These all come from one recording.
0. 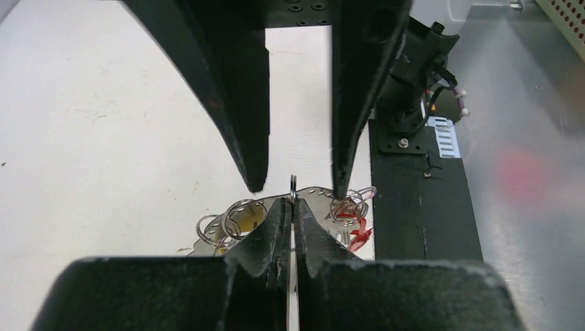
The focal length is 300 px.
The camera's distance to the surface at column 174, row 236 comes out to 36.8 cm.
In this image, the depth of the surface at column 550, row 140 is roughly 43.3 cm.
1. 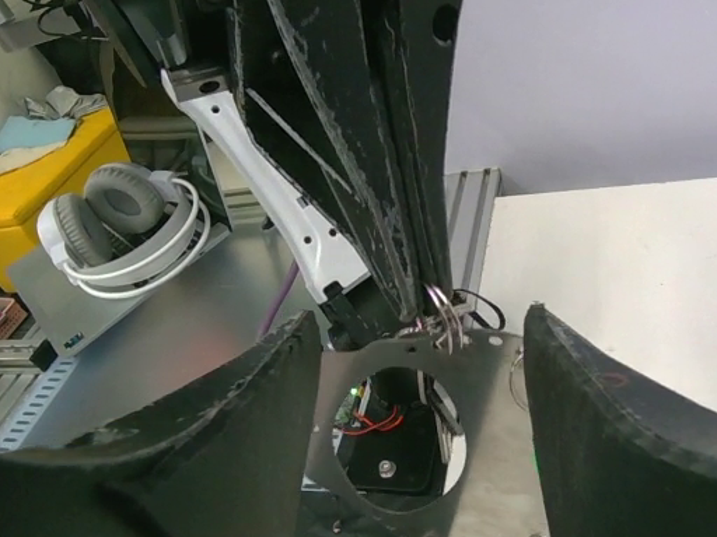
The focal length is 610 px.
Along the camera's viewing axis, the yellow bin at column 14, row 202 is 224.6 cm out.
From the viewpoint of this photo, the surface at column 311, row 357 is 13.7 cm away.
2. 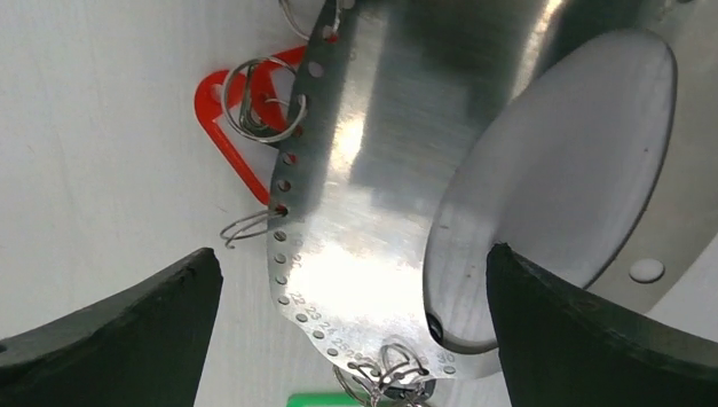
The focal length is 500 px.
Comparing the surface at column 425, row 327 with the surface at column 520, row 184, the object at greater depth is the surface at column 425, row 327.
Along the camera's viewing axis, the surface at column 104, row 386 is 8.1 cm out.
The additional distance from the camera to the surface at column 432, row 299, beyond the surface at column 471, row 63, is 4.7 cm.
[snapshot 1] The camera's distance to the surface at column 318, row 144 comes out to 16.4 cm.
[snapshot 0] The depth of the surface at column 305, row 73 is 47.7 cm.
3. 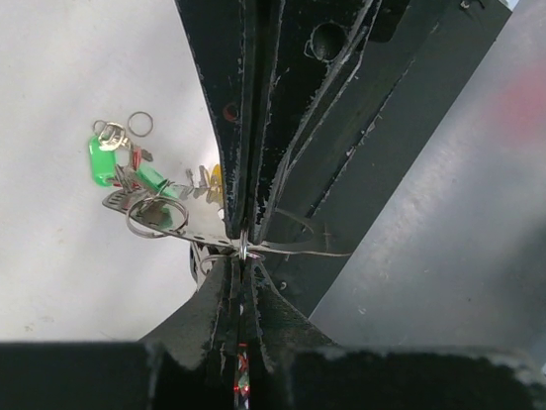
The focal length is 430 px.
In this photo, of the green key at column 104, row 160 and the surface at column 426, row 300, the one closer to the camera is the green key at column 104, row 160.
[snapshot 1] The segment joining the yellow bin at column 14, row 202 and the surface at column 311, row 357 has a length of 243.3 cm.
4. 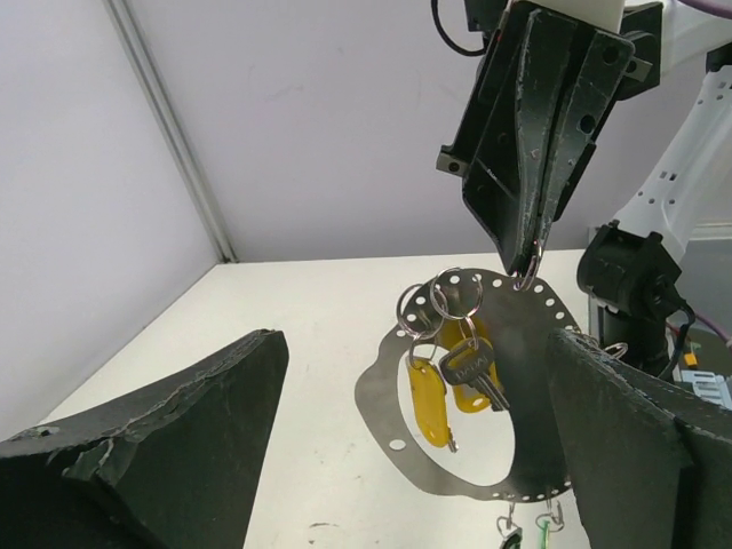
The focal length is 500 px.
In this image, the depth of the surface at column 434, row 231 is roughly 86.8 cm.
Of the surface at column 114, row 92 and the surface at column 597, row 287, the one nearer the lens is the surface at column 597, row 287.
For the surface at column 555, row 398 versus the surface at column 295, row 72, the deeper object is the surface at column 295, row 72.
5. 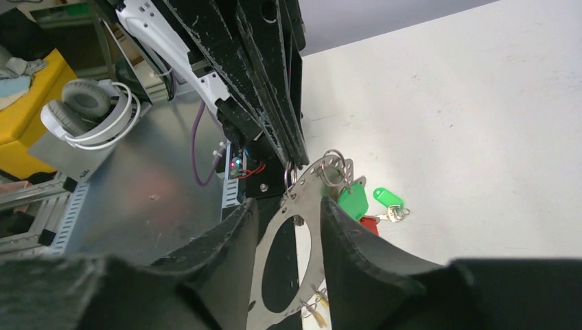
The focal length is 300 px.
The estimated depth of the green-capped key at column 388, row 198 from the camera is 43.5 cm.
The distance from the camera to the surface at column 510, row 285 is 3.1 cm.
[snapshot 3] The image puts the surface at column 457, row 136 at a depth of 48.4 cm.
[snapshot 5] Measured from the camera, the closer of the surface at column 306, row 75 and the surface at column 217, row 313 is the surface at column 217, row 313.
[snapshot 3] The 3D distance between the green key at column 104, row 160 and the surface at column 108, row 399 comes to 39.0 cm.
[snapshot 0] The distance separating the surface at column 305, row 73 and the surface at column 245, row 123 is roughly 38.3 cm.
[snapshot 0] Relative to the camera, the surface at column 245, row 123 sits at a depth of 11.9 cm.
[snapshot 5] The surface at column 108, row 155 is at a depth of 67.6 cm.
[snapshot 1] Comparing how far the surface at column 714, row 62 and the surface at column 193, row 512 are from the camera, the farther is the surface at column 714, row 62.
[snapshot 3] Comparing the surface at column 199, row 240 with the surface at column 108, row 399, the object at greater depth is the surface at column 199, row 240.
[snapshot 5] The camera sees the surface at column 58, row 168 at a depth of 68.8 cm.
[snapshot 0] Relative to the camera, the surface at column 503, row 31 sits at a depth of 54.4 cm.
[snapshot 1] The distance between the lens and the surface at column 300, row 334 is 12.6 cm.
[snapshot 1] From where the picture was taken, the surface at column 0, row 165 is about 245.6 cm away.
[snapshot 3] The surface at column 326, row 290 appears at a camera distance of 47.5 cm.
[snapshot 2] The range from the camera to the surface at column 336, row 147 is 14.3 cm.
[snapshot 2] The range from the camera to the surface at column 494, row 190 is 14.1 cm.
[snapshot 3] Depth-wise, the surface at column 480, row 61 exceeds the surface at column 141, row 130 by 7.6 cm.
